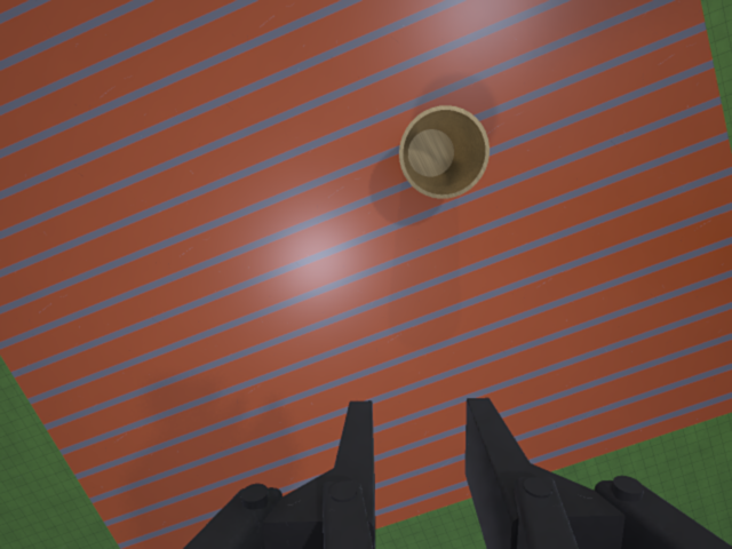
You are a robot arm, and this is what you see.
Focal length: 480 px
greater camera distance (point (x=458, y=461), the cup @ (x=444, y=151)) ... point (x=458, y=461)
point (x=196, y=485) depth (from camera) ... 545 mm
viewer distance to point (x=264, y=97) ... 444 mm
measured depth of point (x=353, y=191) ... 465 mm
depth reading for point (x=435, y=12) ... 427 mm
